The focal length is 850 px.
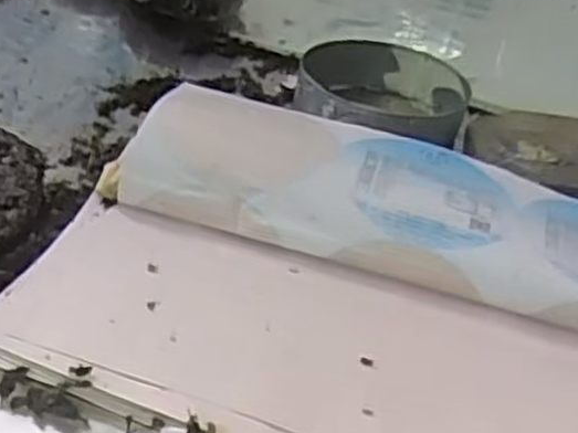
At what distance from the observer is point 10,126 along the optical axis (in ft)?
2.620

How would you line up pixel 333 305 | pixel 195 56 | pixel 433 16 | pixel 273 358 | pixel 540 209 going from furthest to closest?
pixel 433 16, pixel 195 56, pixel 540 209, pixel 333 305, pixel 273 358

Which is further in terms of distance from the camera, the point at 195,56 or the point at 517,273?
the point at 195,56

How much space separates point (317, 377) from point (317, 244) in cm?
14.8

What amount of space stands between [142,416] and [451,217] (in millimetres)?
309

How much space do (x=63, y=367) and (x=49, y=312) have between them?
0.162ft

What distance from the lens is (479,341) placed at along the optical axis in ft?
2.095

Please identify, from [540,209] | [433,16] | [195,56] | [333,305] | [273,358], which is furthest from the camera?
[433,16]

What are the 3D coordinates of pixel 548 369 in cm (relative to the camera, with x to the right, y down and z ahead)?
(18.8, 11.1, 62.8)

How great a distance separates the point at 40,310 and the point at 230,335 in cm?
13.2

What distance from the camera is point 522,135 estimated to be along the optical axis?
90.2cm

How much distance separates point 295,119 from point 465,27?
655 mm

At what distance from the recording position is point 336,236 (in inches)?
27.03

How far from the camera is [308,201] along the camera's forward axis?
69.1cm

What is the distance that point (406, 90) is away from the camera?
98.4cm

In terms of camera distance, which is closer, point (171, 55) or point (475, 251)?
point (475, 251)

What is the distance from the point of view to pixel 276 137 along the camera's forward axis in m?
0.755

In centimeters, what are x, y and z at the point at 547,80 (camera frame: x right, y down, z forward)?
(42.9, -22.7, 146.0)

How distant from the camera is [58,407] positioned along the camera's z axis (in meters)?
0.521

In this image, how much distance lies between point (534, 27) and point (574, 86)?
16.6cm

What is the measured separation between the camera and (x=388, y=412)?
55.5cm

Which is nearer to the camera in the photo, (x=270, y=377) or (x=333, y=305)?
(x=270, y=377)

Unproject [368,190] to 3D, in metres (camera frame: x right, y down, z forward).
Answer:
(0.065, -0.021, 0.706)
